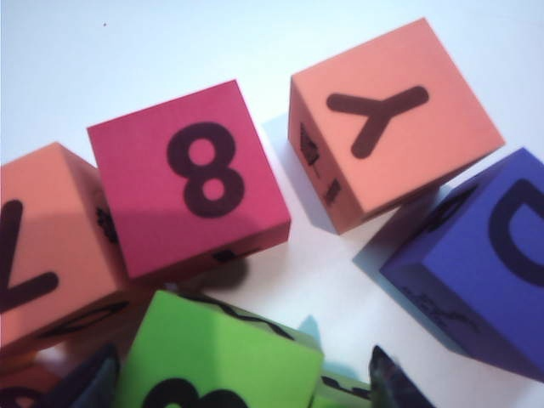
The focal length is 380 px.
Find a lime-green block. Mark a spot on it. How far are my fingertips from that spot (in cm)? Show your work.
Where the fingertips would meet: at (241, 359), depth ≈ 9.5 cm
Lime-green block: at (223, 358), depth ≈ 10.6 cm
Ahead = object depth − fingertip depth = 10.6 − 9.5 = 1.1 cm
Right of the fingertips ≈ -0.6 cm
Down from the fingertips ≈ 0.4 cm
Total distance = √(ahead² + right² + down²) = √(1.1² + (-0.6)² + 0.4²) = 1.3 cm
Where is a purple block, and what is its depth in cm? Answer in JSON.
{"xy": [476, 256], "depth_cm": 11.2}
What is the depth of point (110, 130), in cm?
12.0
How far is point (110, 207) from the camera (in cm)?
11.4
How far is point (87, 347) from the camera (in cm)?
15.3
